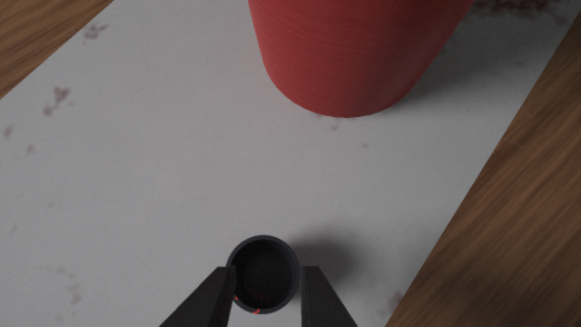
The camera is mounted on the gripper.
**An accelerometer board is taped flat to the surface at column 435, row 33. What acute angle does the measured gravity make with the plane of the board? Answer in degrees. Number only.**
3

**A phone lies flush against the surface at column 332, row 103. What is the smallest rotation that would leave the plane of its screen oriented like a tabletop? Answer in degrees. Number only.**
86

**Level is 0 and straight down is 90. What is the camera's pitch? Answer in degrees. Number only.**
71

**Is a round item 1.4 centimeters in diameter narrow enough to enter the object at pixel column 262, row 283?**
yes

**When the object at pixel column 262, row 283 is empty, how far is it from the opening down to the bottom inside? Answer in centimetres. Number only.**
2.9

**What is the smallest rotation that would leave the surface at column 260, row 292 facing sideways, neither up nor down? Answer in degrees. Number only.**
90

